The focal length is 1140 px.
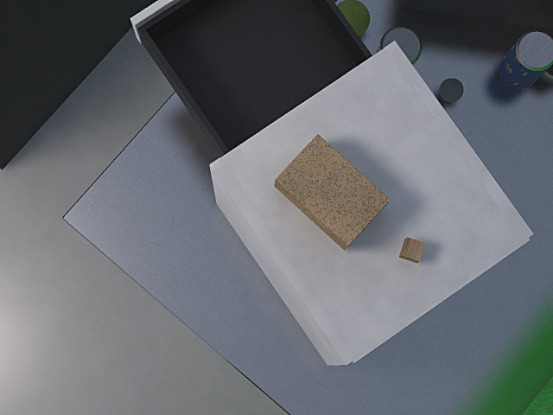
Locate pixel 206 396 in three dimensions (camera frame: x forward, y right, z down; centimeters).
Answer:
(249.2, -15.4, 41.3)

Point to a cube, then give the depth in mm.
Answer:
(412, 250), 1463 mm

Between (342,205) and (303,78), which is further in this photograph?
(303,78)

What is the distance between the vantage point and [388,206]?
58.88 inches

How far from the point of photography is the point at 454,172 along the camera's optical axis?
1.504 meters

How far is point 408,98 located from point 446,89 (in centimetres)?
35.4

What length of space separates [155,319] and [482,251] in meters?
1.170

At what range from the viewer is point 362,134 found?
150.8 centimetres

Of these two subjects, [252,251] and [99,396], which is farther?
[99,396]

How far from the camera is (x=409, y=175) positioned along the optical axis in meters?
1.502

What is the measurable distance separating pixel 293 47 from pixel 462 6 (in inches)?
14.65

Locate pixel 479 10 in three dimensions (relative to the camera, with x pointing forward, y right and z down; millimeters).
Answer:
(1870, 334, -323)

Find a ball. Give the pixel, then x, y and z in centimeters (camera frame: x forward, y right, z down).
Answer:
(451, 90), at (184.9, 28.4, -19.0)

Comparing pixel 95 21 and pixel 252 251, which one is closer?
pixel 252 251

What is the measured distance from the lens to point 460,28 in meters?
1.905

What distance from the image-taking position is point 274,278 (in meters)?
1.708

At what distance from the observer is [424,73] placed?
6.209 feet

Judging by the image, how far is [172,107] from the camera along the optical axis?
187.4cm

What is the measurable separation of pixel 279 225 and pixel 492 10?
0.616 meters
